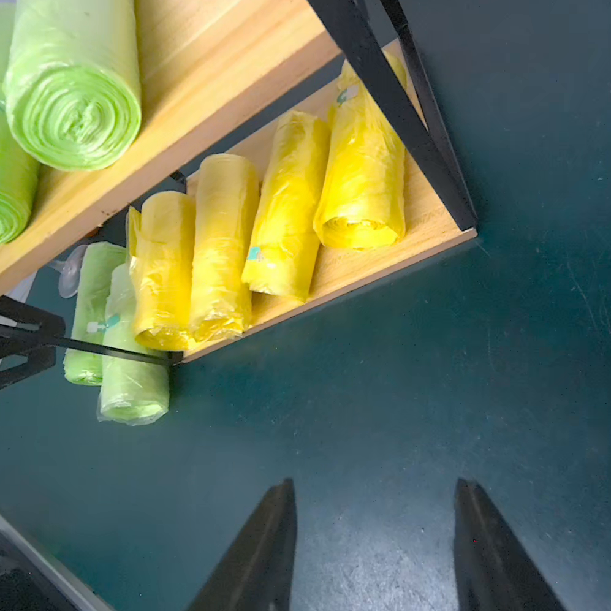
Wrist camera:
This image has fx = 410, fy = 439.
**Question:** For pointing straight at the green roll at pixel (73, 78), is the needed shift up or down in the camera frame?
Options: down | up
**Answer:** up

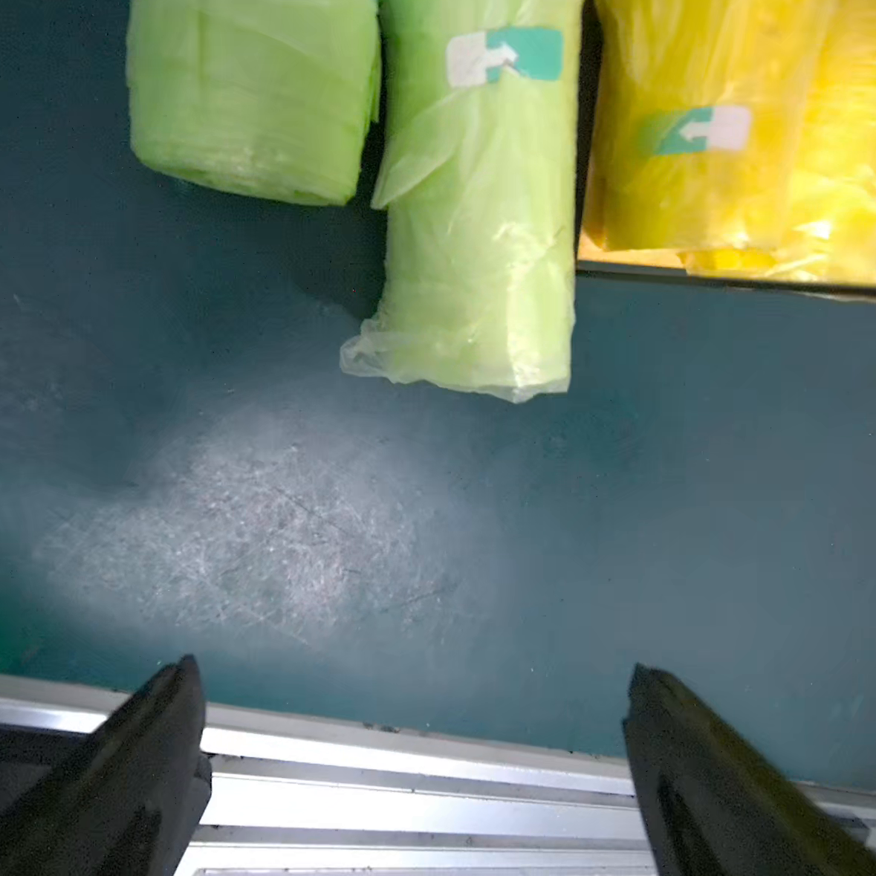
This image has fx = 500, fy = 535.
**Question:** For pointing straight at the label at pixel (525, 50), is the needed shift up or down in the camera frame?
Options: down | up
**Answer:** up

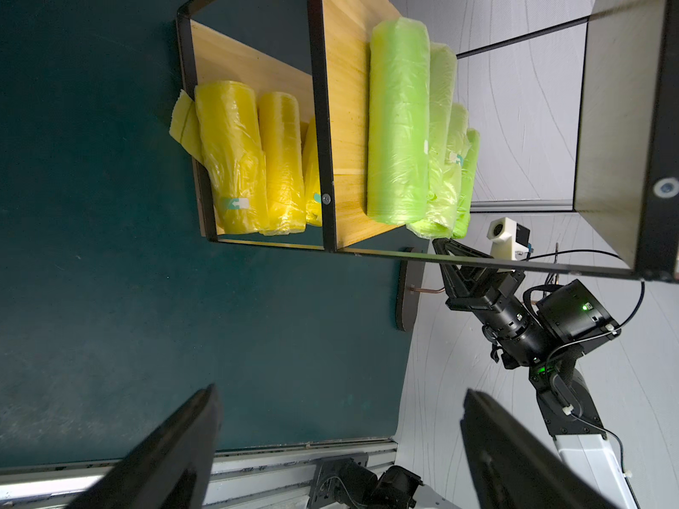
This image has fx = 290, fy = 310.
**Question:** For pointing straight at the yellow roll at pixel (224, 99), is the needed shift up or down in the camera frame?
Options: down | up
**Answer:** up

